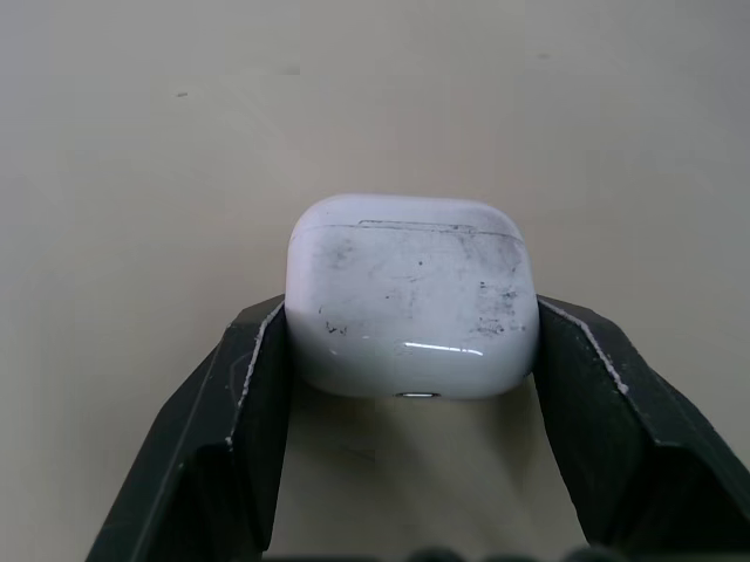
Input: Is the earbud case's width bigger than 2.2 cm? (yes/no)
Output: Yes.
